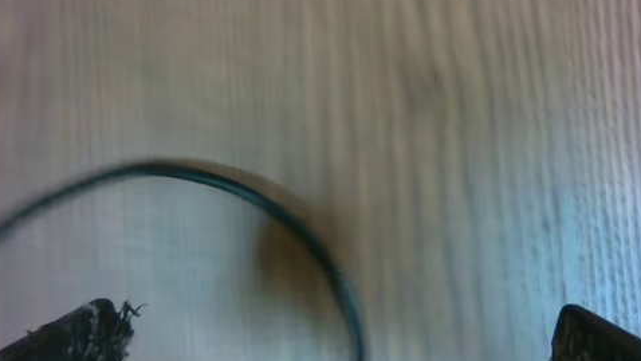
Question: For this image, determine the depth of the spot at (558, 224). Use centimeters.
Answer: 16.5 centimeters.

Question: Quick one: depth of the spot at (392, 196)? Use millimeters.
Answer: 168 millimeters.

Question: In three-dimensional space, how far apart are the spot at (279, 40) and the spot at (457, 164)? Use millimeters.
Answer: 84 millimeters.

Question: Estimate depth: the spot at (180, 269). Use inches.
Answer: 6.7 inches.

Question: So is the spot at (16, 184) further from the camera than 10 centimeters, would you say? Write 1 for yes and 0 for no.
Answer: 1

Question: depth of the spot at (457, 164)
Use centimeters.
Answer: 16.6 centimeters.

